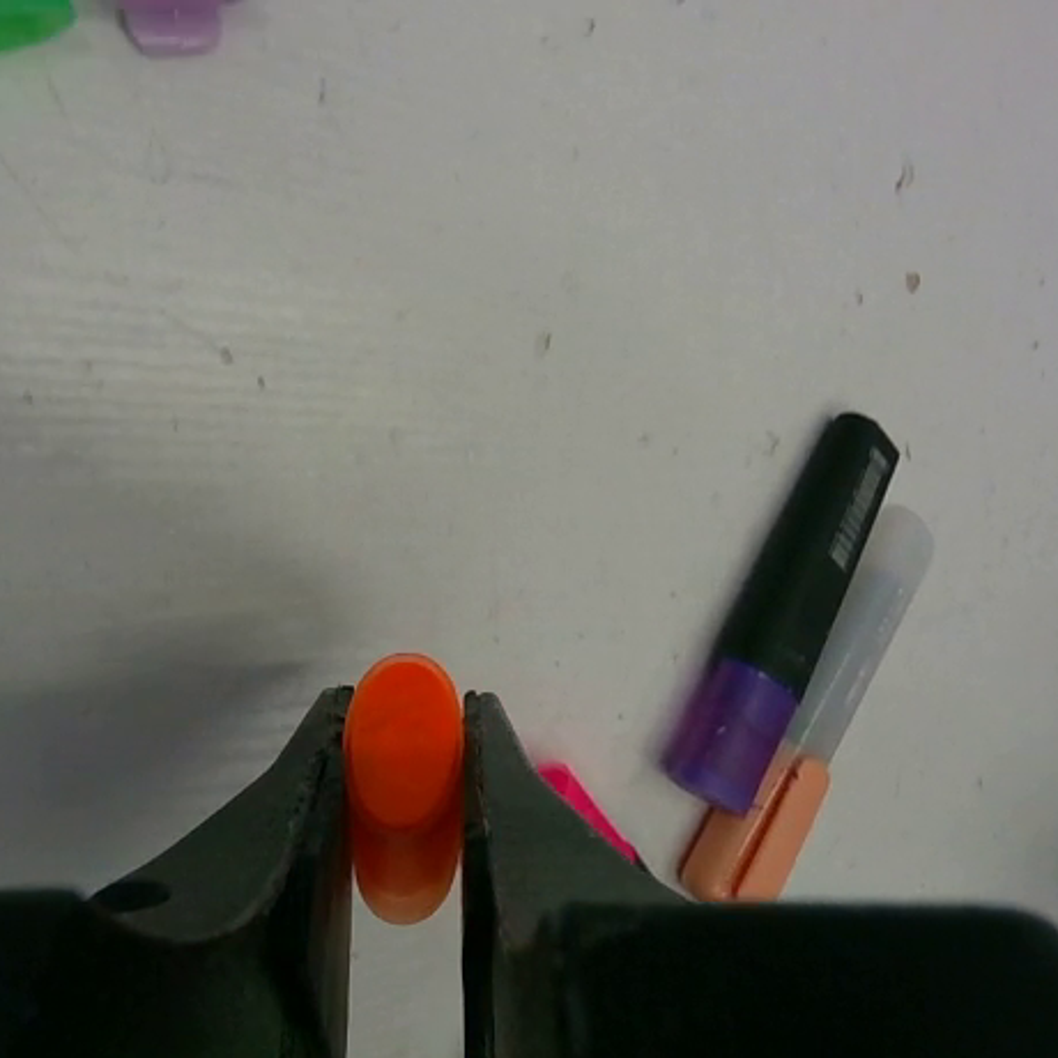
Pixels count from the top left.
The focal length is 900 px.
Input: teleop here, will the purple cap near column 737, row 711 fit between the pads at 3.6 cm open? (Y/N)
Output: Y
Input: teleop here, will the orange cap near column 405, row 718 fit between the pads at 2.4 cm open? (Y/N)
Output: Y
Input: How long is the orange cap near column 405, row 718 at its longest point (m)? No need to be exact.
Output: 0.04 m
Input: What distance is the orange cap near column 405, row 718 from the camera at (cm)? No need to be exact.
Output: 12 cm
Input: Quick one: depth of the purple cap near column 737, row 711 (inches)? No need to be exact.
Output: 8 in
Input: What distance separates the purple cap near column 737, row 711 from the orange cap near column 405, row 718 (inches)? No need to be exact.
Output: 5 in
